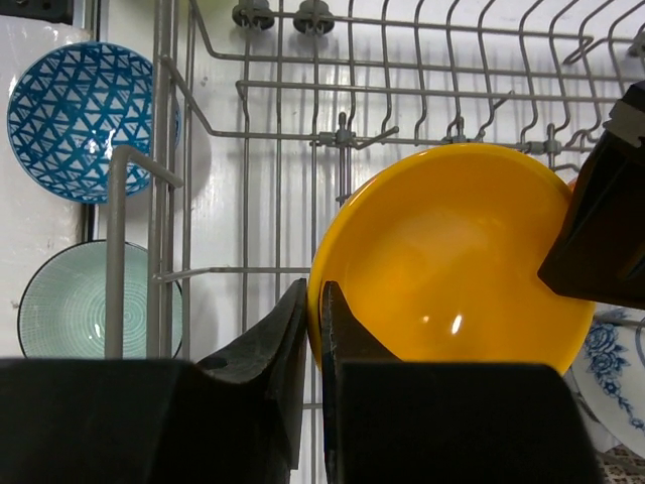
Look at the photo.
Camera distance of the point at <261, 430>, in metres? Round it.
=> about 0.06 m
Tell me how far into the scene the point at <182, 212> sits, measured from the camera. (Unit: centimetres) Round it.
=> about 34 cm
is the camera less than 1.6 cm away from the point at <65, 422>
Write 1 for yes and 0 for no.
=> 0
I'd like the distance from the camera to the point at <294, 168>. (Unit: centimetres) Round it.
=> about 35 cm
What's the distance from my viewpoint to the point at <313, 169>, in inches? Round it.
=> about 14 in
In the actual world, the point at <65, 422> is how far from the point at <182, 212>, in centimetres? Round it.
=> about 33 cm
